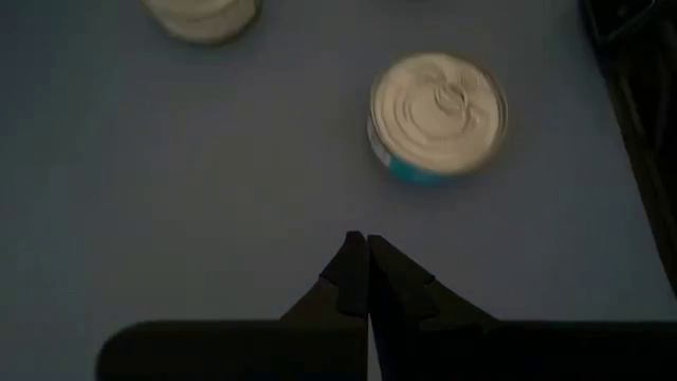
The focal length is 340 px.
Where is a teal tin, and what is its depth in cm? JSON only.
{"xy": [439, 114], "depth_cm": 21.6}
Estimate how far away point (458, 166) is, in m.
0.209
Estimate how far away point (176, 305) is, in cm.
21.4
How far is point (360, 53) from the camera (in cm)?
25.6
